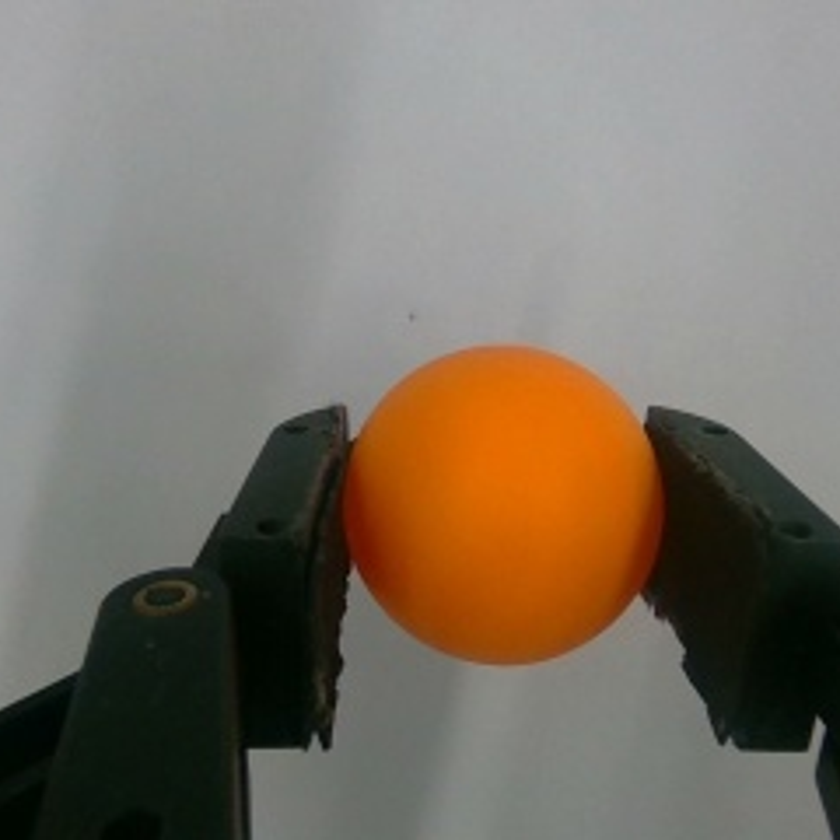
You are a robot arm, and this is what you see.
**Width across the orange ball, please.
Options: 2.1cm | 5.9cm | 3.5cm**
3.5cm

**What depth would a depth sensor at the camera report for the orange ball?
Options: 16.4cm | 3.6cm | 1.7cm | 7.7cm**
7.7cm

